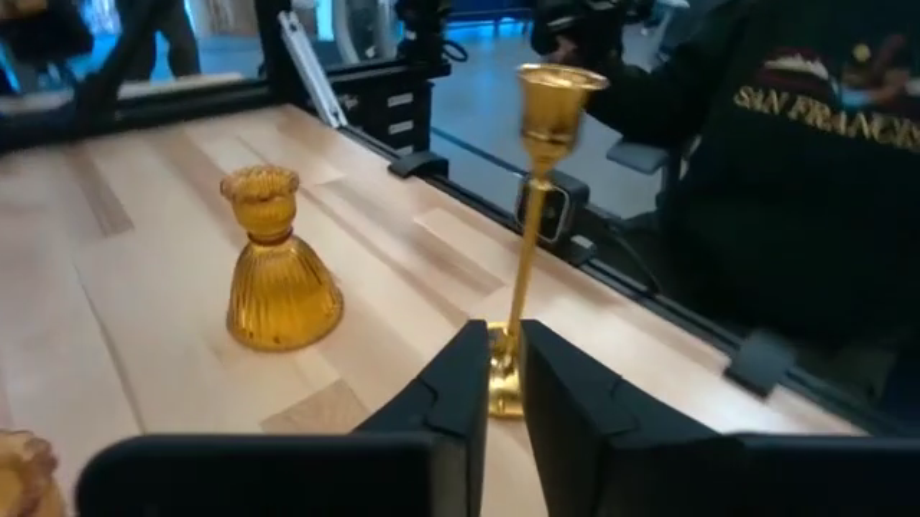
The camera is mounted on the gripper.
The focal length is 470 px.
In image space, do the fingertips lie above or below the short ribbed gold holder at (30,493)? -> In the shot, the fingertips are above the short ribbed gold holder at (30,493).
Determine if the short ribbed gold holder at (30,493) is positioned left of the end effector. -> yes
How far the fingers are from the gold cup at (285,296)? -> Looks like 210 millimeters.
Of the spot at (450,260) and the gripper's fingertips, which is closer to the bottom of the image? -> The gripper's fingertips are closer to the bottom edge than the spot at (450,260).
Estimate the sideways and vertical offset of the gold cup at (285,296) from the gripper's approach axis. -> You'd move 119 millimeters to the left and 60 millimeters down.
